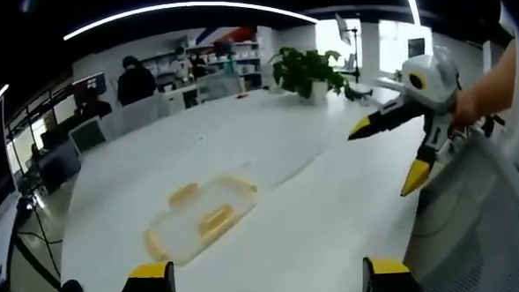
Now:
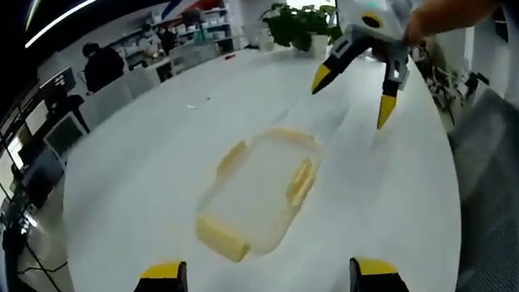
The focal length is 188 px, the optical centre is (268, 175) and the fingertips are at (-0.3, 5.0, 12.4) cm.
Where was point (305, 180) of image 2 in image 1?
[222, 221]
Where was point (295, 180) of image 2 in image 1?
[208, 220]
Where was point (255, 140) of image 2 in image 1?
[210, 183]
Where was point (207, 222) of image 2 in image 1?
[150, 237]
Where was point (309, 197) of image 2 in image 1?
[225, 236]
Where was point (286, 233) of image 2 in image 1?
[196, 257]
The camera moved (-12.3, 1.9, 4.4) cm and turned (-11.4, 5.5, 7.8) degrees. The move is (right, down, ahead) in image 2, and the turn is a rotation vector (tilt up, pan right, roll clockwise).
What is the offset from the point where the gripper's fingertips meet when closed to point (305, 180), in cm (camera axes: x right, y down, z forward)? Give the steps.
In image 1: (222, 221)
Lens distortion: small
Corrected for the turn = (222, 221) rotated by (11.4, -5.5, -7.8) degrees = (208, 190)
Parallax in x = 208 - 305 = -97 px
Pixels from centre = 208 - 268 = -60 px
Depth = (focal length · move right - pixels from centre · move ahead) / parallax = (188 · (-12.3) - (-60) · 4.4) / (-97) = (-2312.4 - (-264)) / (-97) = -2048.4 / (-97) = 21.1 cm
Right of the camera = (x - centre x) · depth / focal length = (305 - 268) · 21.1 / 188 = 4.2 cm
Down from the camera = (y - centre y) · depth / focal length = (180 - 175) · 21.1 / 188 = 0.6 cm
From the fingertips = (right, down, depth) - fingertips = (4.2, 0.6, 21.1) - (-0.3, 5.0, 12.4) = (4.5, -4.4, 8.7) cm
Would closing now pinch that exact spot? no
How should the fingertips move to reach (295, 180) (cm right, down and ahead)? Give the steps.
In image 1: (208, 220)
Lens distortion: small
Corrected for the turn = (208, 220) rotated by (11.4, -5.5, -7.8) degrees = (194, 192)
Parallax in x = 194 - 295 = -101 px
Pixels from centre = 194 - 268 = -74 px
Depth = (focal length · move right - pixels from centre · move ahead) / parallax = (188 · (-12.3) - (-74) · 4.4) / (-101) = (-2312.4 - (-325.6)) / (-101) = -1986.8 / (-101) = 19.7 cm
Right of the camera = (x - centre x) · depth / focal length = (295 - 268) · 19.7 / 188 = 2.8 cm
Down from the camera = (y - centre y) · depth / focal length = (180 - 175) · 19.7 / 188 = 0.5 cm
From the fingertips = (right, down, depth) - fingertips = (2.8, 0.5, 19.7) - (-0.3, 5.0, 12.4) = (3.1, -4.5, 7.3) cm
Would closing now pinch that exact spot? no
